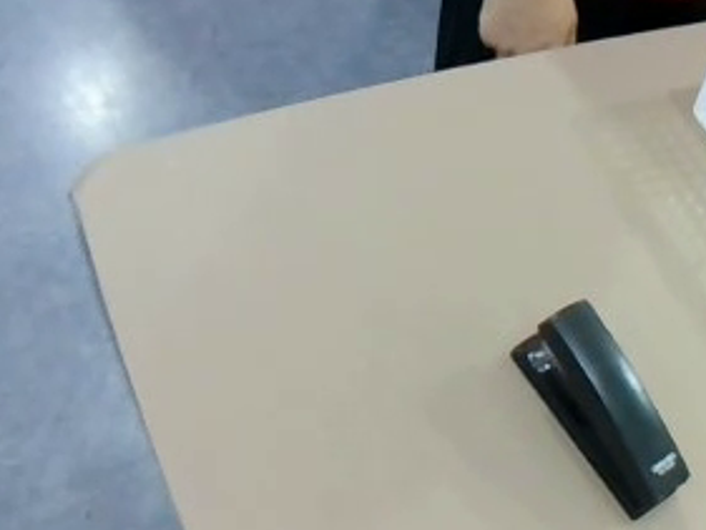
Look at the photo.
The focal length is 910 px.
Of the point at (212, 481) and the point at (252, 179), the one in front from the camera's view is the point at (212, 481).
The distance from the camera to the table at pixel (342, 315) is five hundred seventeen millimetres.
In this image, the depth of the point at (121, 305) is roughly five hundred five millimetres.
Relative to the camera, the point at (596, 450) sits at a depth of four hundred sixty-eight millimetres.
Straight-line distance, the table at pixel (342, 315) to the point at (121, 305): one hundred twenty-six millimetres.
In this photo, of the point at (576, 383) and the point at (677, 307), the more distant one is the point at (677, 307).
